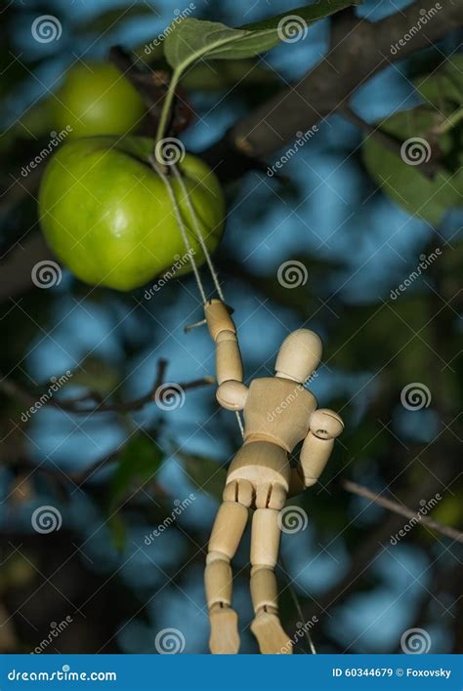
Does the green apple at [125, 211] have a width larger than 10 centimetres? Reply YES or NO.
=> NO
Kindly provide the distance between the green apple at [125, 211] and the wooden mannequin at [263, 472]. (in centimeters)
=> 18
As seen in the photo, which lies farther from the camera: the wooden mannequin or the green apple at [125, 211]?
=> green apple
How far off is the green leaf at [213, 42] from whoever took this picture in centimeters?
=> 63
